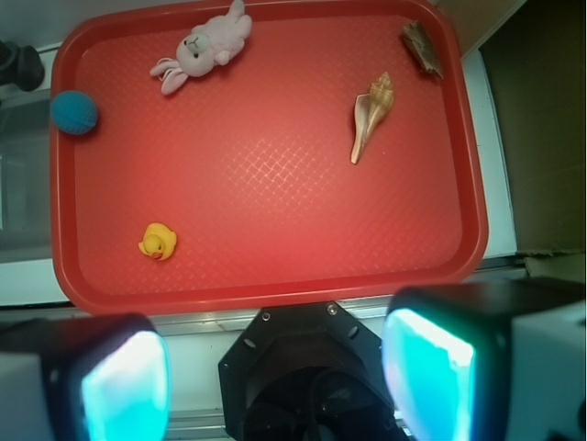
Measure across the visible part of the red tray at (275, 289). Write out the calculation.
Physical span ≈ 42.1 cm
Opposite edges: (51, 169), (474, 132)
Apparent span = √((474 − 51)² + (169 − 132)²) = 425 px
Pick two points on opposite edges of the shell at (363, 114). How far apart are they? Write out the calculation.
Physical span ≈ 2.8 cm
Opposite edges: (354, 108), (378, 123)
Apparent span = √((378 − 354)² + (123 − 108)²) = 28 px
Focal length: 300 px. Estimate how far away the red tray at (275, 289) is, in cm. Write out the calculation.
Distance = focal length × physical span ÷ apparent span = 300 × 42.1 ÷ 425 = 29.7 cm
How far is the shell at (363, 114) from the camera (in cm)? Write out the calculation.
Distance = focal length × physical span ÷ apparent span = 300 × 2.8 ÷ 28 = 30.0 cm
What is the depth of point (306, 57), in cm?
30.6
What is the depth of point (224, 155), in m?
0.300
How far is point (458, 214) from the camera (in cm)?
30.5
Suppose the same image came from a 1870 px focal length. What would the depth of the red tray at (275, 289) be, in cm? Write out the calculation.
Distance = focal length × physical span ÷ apparent span = 1870 × 42.1 ÷ 425 = 185.2 cm
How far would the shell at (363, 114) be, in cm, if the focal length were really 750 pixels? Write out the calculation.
Distance = focal length × physical span ÷ apparent span = 750 × 2.8 ÷ 28 = 75.0 cm
